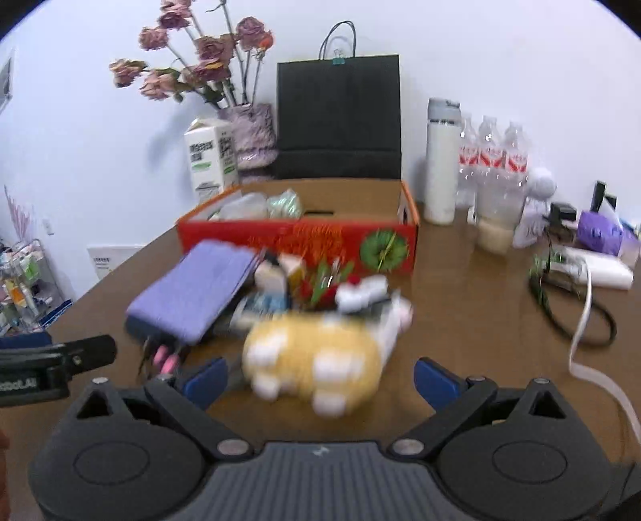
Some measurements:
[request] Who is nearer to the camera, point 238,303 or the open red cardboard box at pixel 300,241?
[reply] Point 238,303.
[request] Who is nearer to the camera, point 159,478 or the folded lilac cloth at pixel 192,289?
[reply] Point 159,478.
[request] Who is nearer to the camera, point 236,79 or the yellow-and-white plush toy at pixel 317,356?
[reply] The yellow-and-white plush toy at pixel 317,356.
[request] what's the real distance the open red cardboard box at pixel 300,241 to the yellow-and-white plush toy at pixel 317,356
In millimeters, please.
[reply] 204 mm.
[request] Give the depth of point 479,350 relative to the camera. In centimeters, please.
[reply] 24.6 cm.
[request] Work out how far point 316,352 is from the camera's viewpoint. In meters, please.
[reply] 0.186 m.
